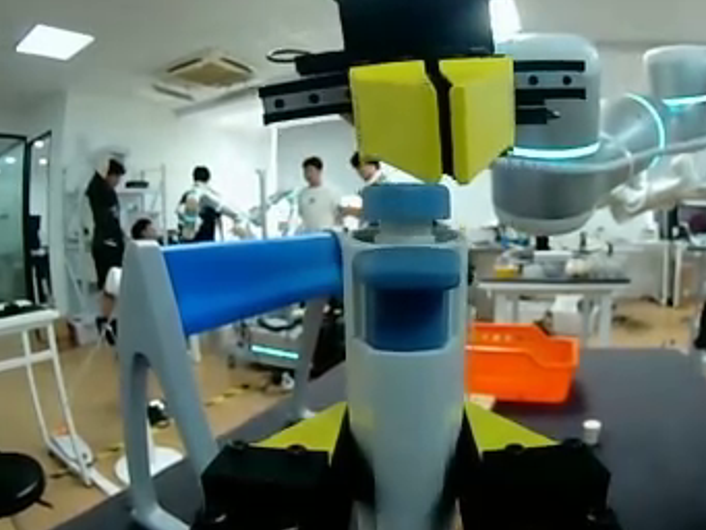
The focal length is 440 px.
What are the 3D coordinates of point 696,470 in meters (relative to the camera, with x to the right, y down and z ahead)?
(0.372, 0.241, 0.339)

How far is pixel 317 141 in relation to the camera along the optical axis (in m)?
5.81

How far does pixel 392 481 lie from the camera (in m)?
0.10

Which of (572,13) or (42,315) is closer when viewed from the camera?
(42,315)

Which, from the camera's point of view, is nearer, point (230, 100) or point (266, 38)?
point (266, 38)

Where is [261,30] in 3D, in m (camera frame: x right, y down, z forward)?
(-0.787, -1.888, 3.165)

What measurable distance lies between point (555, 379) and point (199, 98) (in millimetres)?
5181

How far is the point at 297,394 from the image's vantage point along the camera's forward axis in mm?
591

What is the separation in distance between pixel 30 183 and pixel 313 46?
13.391 ft

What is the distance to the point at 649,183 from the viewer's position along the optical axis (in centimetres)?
162.8

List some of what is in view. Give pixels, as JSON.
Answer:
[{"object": "blue collar", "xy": [408, 301]}]

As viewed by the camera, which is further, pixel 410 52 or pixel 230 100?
pixel 230 100

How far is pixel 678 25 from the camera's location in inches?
97.35

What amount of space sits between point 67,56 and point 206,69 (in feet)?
4.67

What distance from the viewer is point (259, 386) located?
2.76m

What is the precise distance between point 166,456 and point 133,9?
289.6 centimetres

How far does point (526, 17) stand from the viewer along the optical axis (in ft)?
9.50

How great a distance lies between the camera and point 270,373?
2.99 meters
